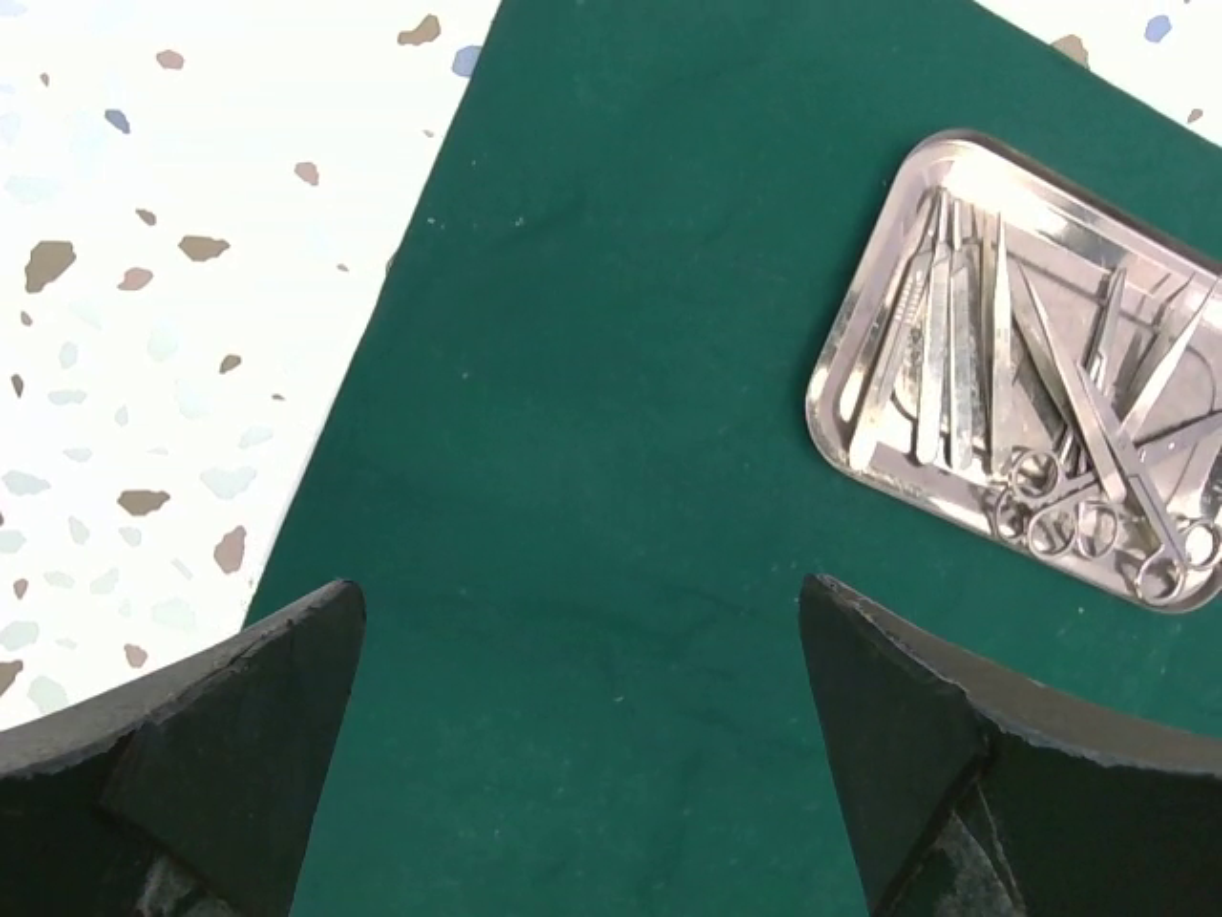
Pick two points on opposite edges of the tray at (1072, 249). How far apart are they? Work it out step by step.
True span ≈ 16.9 cm
Edge pixels: (989, 537), (1130, 221)
Span in pixels = √((1130 - 989)² + (537 - 221)²) = 346 px
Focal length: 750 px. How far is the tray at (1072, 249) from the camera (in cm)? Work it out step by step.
Distance = focal length × true span / span in pixels = 750 × 16.9 / 346 = 36.6 cm
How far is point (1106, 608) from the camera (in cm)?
37.4
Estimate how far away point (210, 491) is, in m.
0.309
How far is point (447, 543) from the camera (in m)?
0.323
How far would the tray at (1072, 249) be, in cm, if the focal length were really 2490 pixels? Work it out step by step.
Distance = focal length × true span / span in pixels = 2490 × 16.9 / 346 = 121.6 cm
